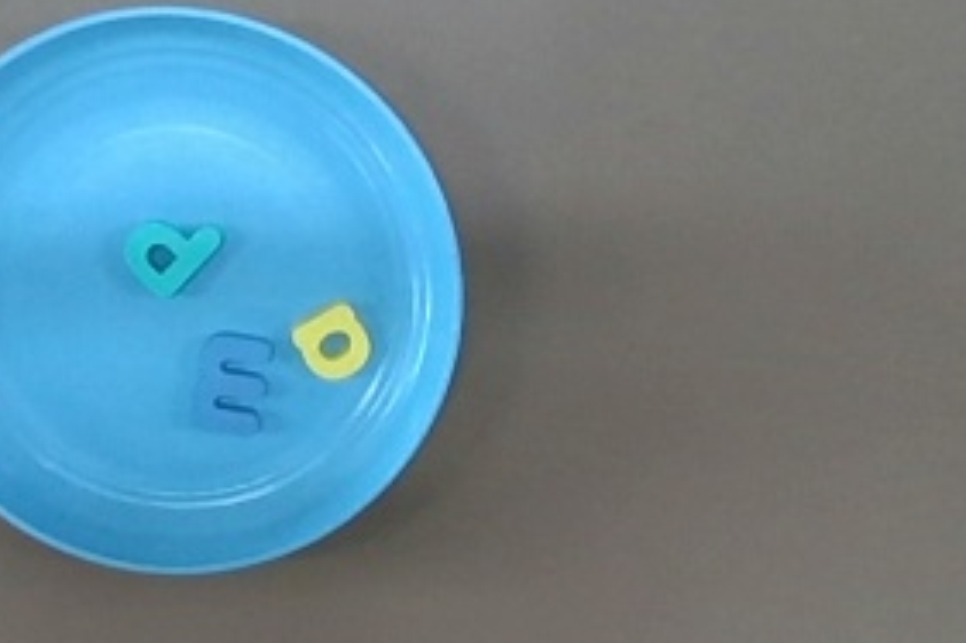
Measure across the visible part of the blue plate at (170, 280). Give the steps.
Real size ≈ 19.5 cm
Edges: (82, 23), (261, 558)
Size in the image = √((261 - 82)² + (558 - 23)²) = 564 px
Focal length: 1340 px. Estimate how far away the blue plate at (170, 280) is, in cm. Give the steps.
Depth = focal length × real size / size in the image = 1340 × 19.5 / 564 = 46.3 cm
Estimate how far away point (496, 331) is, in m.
0.487
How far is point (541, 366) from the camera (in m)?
0.492
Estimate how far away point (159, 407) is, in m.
0.487
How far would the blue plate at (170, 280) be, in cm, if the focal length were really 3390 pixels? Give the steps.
Depth = focal length × real size / size in the image = 3390 × 19.5 / 564 = 117.2 cm
